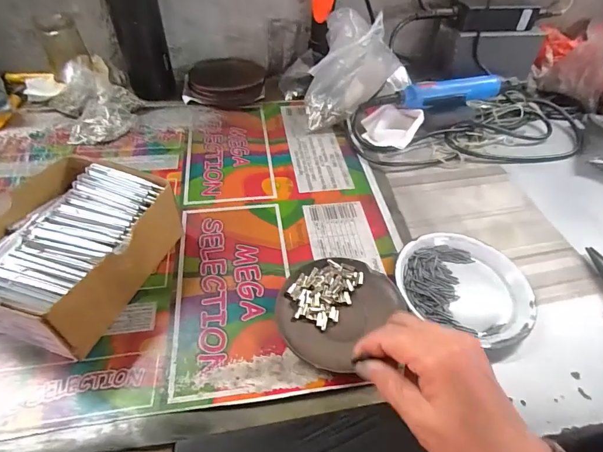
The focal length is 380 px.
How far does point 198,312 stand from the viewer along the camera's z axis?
0.35 meters

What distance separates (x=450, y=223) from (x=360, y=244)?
0.12m

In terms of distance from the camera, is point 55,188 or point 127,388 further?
point 55,188

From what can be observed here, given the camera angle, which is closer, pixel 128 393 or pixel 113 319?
pixel 128 393

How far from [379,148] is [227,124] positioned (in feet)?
0.73

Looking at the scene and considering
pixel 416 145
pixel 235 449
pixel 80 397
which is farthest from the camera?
pixel 416 145

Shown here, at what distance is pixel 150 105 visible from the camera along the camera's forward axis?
0.57m

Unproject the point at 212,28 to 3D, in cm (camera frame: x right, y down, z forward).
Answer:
(-13.8, -30.9, 61.5)

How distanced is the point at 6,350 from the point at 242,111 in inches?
16.50

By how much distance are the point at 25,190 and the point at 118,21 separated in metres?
0.29

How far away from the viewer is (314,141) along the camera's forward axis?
0.55 metres

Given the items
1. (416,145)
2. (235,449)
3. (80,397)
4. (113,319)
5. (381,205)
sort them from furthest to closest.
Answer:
(416,145), (381,205), (113,319), (80,397), (235,449)

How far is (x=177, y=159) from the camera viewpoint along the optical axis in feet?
1.65

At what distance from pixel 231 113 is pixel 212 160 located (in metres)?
0.12

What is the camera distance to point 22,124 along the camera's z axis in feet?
1.76

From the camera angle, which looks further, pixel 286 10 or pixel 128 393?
pixel 286 10

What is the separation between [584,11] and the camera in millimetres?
688

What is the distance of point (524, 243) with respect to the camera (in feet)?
1.42

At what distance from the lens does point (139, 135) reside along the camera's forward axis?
0.53 meters

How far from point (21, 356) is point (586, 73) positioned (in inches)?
32.50

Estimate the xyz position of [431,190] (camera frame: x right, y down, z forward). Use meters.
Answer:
(0.170, -0.047, 0.493)

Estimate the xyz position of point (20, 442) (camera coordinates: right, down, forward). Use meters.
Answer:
(-0.196, 0.151, 0.270)

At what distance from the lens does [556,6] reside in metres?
0.68
